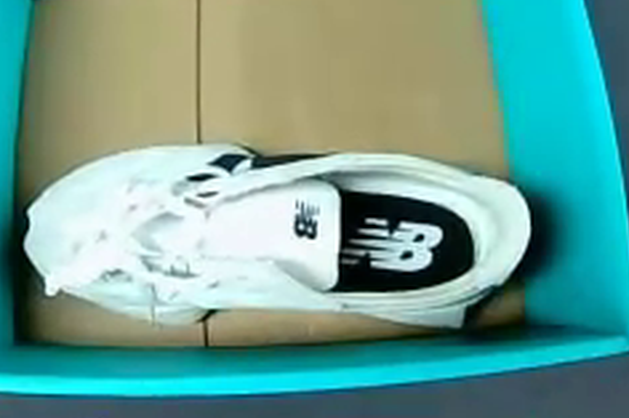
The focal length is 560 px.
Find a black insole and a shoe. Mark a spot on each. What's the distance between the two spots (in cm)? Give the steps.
Black insole: pixel (403, 243), depth ≈ 31.3 cm
Shoe: pixel (153, 232), depth ≈ 28.3 cm
Difference in the image plane ≈ 13.4 cm
Depth difference = 31.3 − 28.3 = 3.0 cm
Distance = √(difference in the image plane² + depth difference²) = √(13.4² + 3.0²) = 13.7 cm
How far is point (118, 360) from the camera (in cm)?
28.4
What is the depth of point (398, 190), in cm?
31.2
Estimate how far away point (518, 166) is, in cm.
34.9
